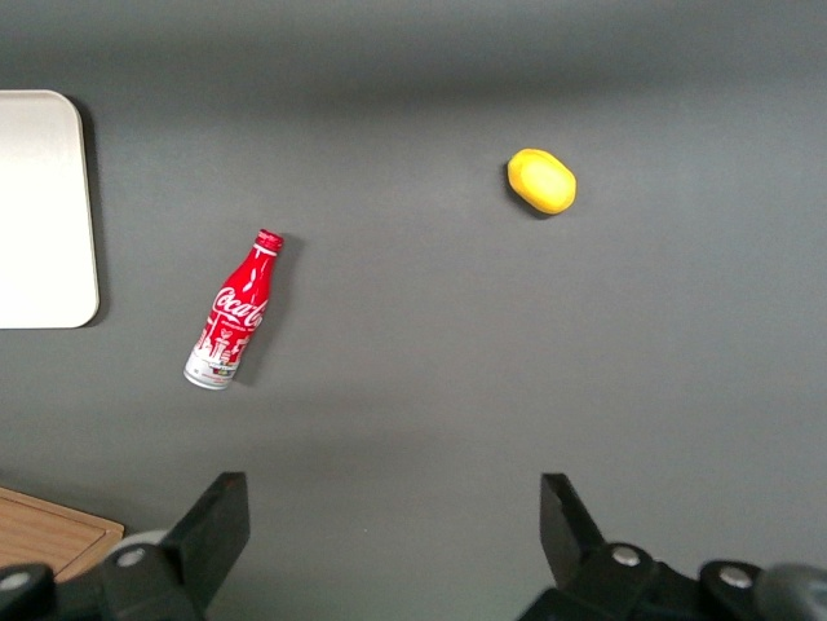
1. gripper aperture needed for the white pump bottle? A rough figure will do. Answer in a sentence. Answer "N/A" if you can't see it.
N/A
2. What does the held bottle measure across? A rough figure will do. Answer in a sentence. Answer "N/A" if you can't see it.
N/A
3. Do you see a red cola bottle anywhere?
Yes.
